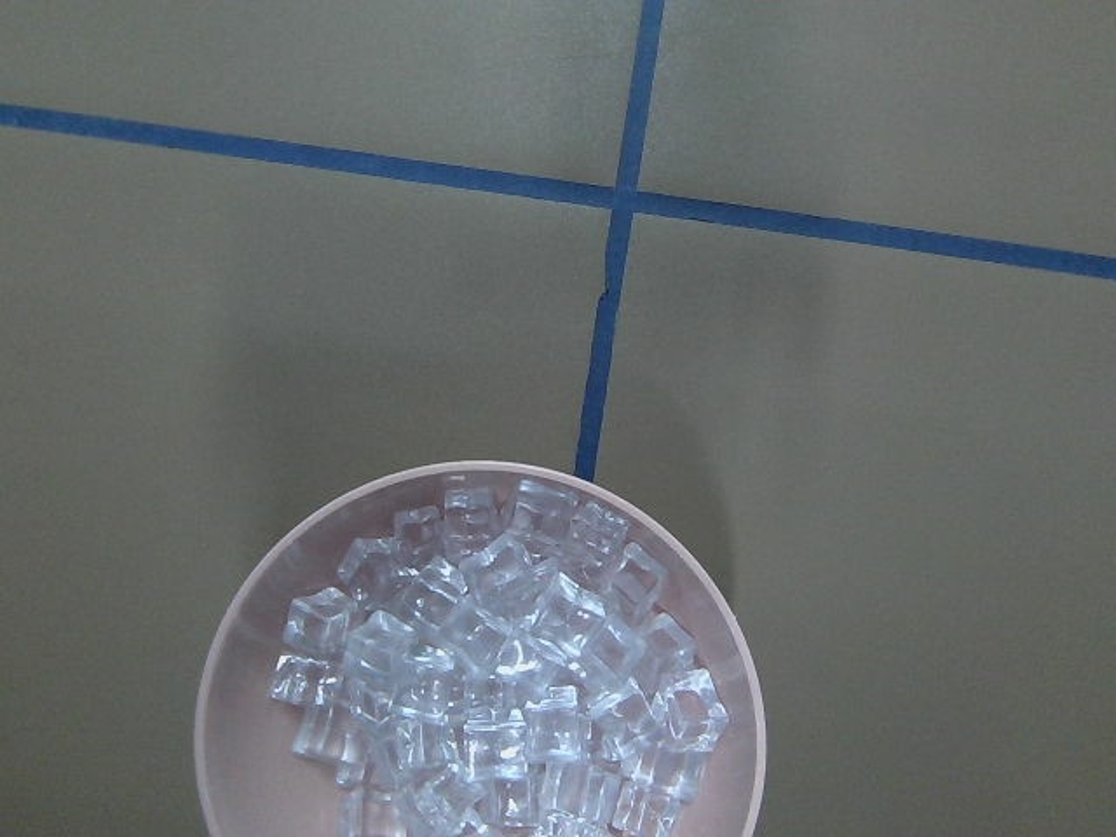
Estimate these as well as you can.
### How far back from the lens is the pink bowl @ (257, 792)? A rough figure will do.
31 cm

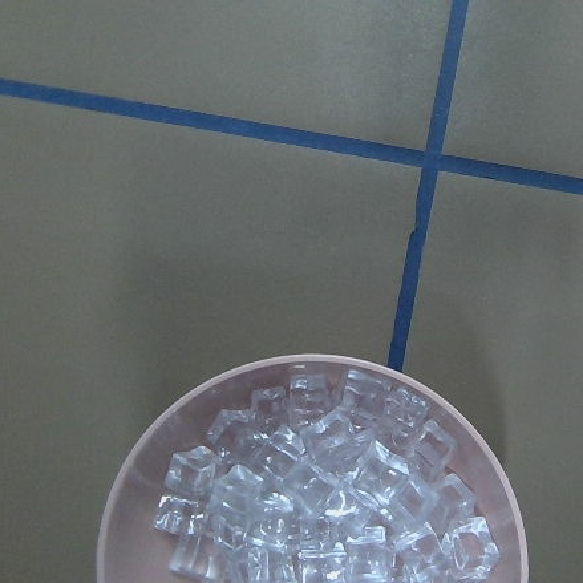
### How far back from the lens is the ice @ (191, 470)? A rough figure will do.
33 cm

